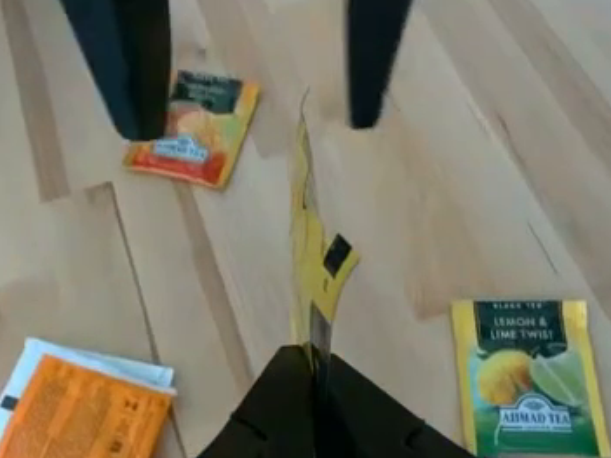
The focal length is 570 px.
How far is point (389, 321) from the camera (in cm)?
28.9
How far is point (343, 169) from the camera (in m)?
0.325
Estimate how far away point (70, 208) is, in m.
0.330
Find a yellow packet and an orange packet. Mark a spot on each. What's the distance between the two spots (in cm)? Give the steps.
Yellow packet: pixel (533, 411), depth ≈ 26.2 cm
Orange packet: pixel (80, 434), depth ≈ 26.6 cm
Difference in the image plane ≈ 21.3 cm
Depth difference = 26.6 - 26.2 = 0.4 cm
Distance = sqrt(difference in the image plane^2 + depth difference^2) = sqrt(21.3^2 + 0.4^2) = 21.3 cm
